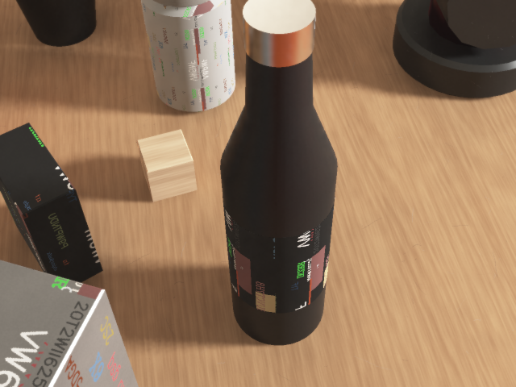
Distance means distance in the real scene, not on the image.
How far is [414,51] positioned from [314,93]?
0.290 ft

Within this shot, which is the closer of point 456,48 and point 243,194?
point 243,194

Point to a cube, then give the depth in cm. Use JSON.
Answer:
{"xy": [167, 164], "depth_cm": 50.4}

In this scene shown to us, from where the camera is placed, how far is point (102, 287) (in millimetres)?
479

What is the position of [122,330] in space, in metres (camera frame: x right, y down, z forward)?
(-0.088, 0.089, 0.458)

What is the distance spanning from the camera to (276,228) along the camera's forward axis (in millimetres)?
355

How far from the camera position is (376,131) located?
1.866ft

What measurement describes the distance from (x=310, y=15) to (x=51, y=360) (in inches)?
6.53

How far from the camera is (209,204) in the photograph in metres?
0.524

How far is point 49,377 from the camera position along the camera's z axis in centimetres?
24.3

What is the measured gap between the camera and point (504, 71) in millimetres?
567

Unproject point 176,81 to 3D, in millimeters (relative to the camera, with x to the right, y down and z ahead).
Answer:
(-64, -88, 556)

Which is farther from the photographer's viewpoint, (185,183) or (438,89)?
(438,89)

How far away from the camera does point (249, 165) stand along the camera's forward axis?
33.6 centimetres

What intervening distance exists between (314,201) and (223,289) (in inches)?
5.99

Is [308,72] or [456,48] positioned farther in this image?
[456,48]

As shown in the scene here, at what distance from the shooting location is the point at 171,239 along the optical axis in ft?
1.653

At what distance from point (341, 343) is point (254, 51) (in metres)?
0.226
